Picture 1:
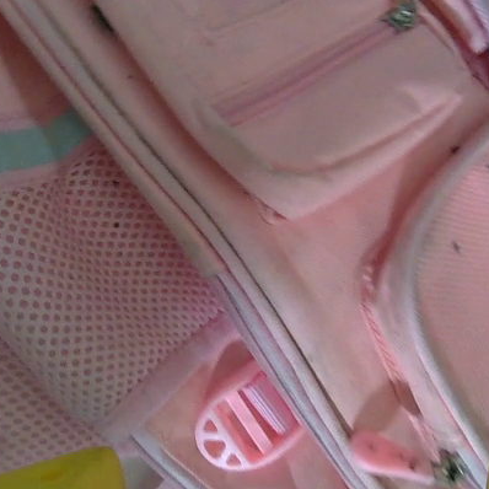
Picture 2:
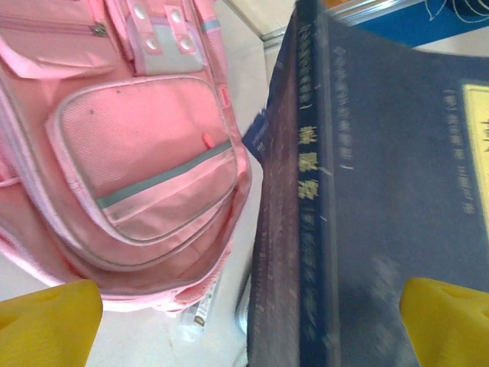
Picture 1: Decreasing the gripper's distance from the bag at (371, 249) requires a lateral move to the right.
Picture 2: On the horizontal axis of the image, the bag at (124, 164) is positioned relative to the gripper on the left.
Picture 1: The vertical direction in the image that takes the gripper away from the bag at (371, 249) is down.
